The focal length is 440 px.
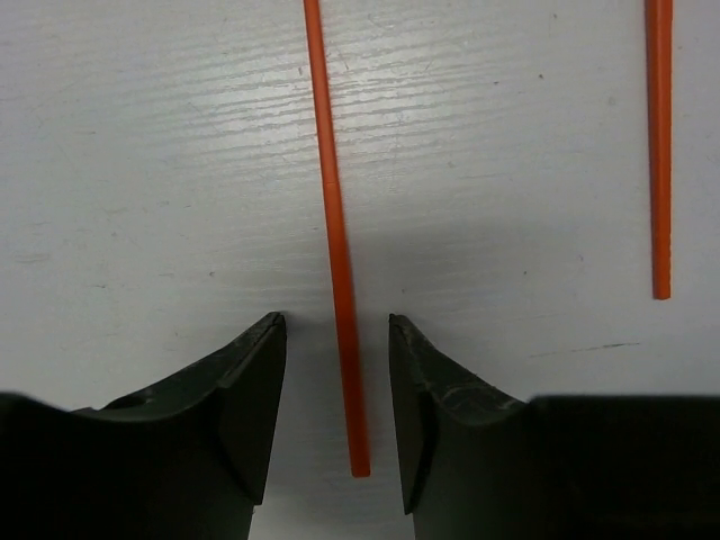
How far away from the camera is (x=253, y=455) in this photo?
101mm

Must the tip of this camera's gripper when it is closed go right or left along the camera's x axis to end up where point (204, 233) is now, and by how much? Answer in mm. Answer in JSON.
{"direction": "left", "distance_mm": 43}

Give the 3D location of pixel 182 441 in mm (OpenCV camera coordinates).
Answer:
(-23, 23, 61)

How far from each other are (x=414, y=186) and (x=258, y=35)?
6.7 cm

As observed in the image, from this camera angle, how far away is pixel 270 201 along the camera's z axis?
14.4cm

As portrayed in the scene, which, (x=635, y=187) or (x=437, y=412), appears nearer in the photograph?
(x=437, y=412)

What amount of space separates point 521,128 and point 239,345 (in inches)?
4.23

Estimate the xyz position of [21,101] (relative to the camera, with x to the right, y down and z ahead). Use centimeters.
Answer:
(-10.5, -5.5, 13.9)

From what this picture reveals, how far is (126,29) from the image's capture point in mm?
135

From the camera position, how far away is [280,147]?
0.462 feet

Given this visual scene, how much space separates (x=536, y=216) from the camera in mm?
143

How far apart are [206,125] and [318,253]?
0.178ft

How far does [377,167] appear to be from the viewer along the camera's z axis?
14.2 centimetres

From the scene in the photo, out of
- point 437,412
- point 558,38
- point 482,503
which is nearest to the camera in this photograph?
point 482,503

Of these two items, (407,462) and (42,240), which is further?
(42,240)

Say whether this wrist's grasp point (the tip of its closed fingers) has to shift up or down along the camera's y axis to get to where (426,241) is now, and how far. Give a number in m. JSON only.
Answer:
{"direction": "up", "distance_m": 0.028}

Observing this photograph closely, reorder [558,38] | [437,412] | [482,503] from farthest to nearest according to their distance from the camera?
[558,38], [437,412], [482,503]

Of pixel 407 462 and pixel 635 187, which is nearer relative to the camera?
pixel 407 462

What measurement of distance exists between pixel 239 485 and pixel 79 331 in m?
0.100

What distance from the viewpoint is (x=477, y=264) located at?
14.6 cm

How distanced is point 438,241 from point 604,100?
67mm

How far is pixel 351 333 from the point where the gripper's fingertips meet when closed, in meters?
0.006

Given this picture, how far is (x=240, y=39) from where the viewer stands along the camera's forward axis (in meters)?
0.135

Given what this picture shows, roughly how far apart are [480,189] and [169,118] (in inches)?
4.03

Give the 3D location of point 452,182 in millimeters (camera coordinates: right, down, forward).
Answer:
(33, -29, 142)

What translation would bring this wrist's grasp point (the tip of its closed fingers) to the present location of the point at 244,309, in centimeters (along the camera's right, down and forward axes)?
(-3.1, -0.5, 0.1)

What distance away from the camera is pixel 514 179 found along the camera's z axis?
141mm
